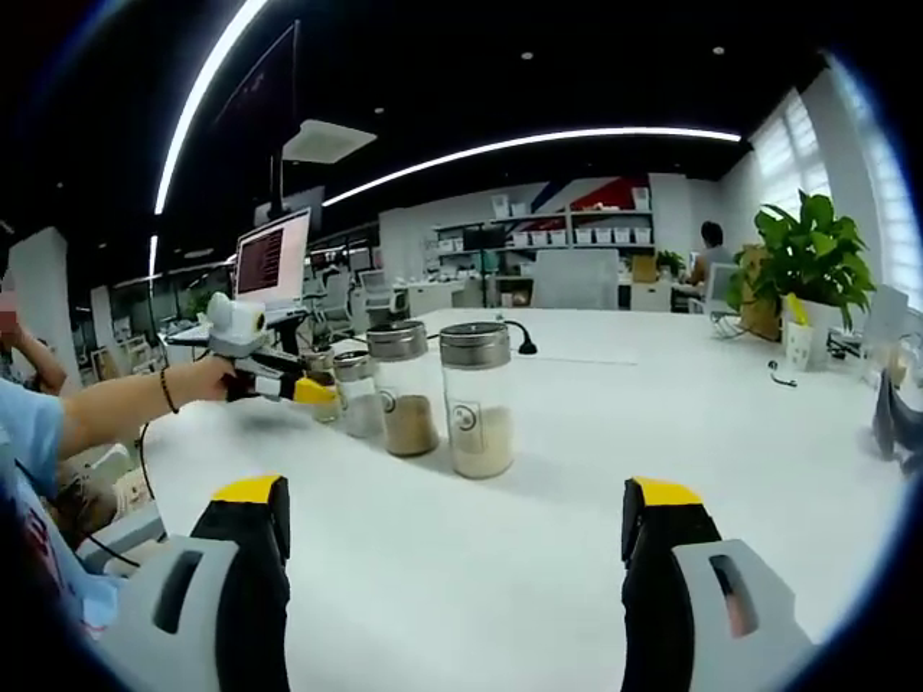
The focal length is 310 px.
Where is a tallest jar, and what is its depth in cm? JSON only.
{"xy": [398, 342], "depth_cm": 25.0}
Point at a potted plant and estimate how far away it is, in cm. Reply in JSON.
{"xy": [668, 260], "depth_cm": 242.5}
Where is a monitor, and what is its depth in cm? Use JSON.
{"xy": [270, 251], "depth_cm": 66.2}
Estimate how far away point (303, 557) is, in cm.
14.9
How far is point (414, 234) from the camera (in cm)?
553.7
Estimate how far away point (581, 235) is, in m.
4.457
